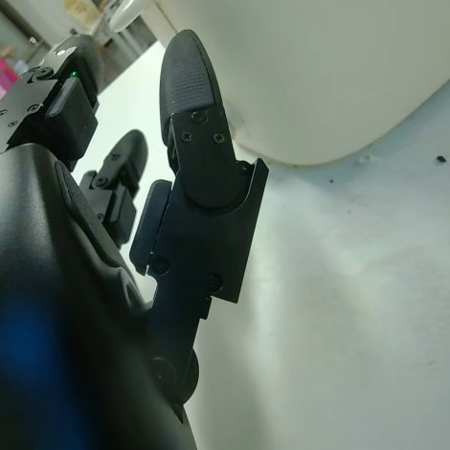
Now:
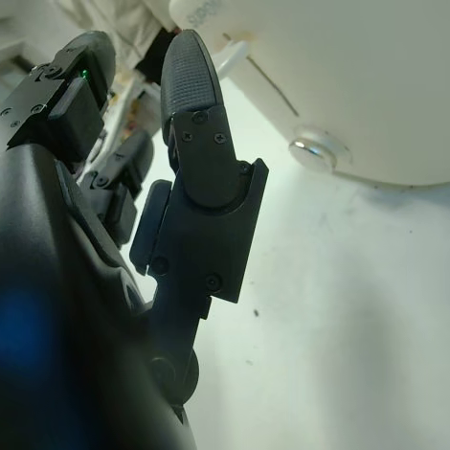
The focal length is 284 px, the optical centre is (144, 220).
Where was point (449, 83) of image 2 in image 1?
[331, 65]
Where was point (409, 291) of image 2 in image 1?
[269, 257]
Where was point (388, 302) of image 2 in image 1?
[252, 265]
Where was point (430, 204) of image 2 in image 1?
[306, 183]
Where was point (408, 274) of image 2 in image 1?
[272, 243]
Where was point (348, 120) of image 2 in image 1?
[243, 91]
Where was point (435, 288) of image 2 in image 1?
[288, 257]
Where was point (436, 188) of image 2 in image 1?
[314, 169]
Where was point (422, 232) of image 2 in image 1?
[293, 207]
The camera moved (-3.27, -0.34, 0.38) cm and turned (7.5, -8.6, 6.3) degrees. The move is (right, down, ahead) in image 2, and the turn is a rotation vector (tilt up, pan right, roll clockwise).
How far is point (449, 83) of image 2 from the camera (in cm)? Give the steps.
Same point in image 1: (331, 65)
Lens distortion: too large to triangulate
Estimated depth ≈ 10.4 cm
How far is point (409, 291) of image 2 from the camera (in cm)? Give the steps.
Same point in image 1: (269, 257)
Lens distortion: small
With the camera's turn undone = (269, 257) rotated by (-7.5, 8.6, -6.3) degrees = (334, 282)
Shift in x = 334 - 409 = -75 px
Pixels from centre = 334 - 144 = 190 px
Depth = (focal length × move right - pixels from centre × move ahead) / shift = (284 × (-3.27) - 190 × 0.38) / (-75) = (-928.68 - 72.2) / (-75) = -1000.88 / (-75) = 13.3 cm
